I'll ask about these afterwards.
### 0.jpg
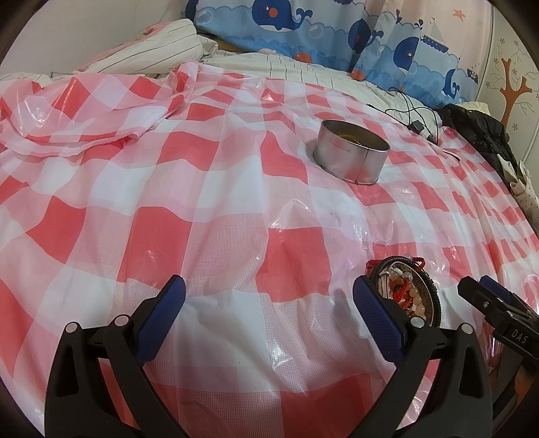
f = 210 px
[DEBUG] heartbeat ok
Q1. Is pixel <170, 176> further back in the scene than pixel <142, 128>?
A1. no

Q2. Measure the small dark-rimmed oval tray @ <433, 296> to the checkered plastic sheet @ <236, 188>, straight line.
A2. 7.2 inches

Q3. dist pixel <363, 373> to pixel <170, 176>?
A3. 7.6 inches

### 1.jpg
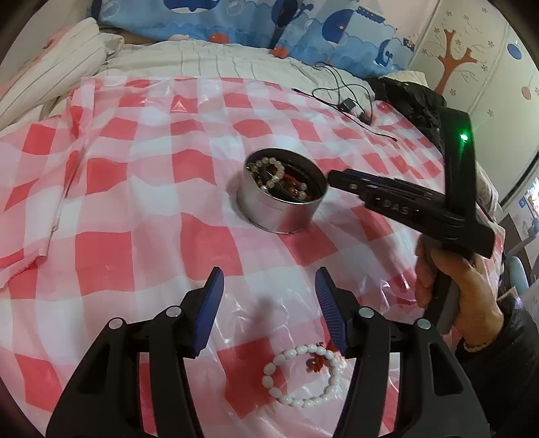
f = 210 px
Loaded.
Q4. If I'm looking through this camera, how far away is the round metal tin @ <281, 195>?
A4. 8.4 inches

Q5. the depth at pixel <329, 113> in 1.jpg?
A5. 18.7 inches

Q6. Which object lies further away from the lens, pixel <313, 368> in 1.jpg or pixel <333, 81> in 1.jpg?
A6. pixel <333, 81> in 1.jpg

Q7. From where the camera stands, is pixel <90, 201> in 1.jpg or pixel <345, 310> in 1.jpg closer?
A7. pixel <345, 310> in 1.jpg

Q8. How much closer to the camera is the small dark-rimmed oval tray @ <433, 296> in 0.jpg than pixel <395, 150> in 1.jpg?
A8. 12.1 inches

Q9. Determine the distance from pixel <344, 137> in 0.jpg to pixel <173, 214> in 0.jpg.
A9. 10.3 inches

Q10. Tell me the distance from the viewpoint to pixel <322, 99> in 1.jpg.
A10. 22.8 inches

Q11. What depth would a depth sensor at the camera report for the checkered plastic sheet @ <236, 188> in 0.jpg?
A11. 6.0 inches

